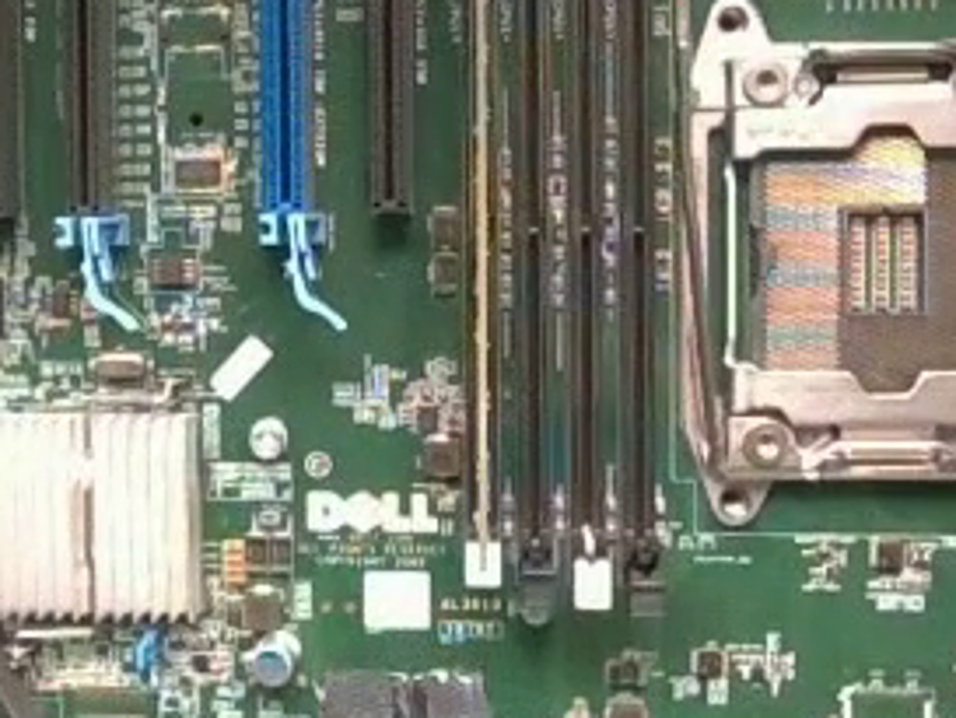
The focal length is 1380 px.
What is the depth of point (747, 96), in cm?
26.5
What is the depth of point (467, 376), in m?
0.275
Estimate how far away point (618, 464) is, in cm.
27.1
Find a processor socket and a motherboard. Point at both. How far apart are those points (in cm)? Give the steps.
Processor socket: pixel (884, 208), depth: about 26.4 cm
Motherboard: pixel (586, 285), depth: about 27.2 cm
Gap in the image plane: about 5.8 cm
Depth gap = 27.2 - 26.4 = 0.8 cm
Straight-line distance = sqrt(gap in the image plane^2 + depth gap^2) = sqrt(5.8^2 + 0.8^2) = 5.9 cm
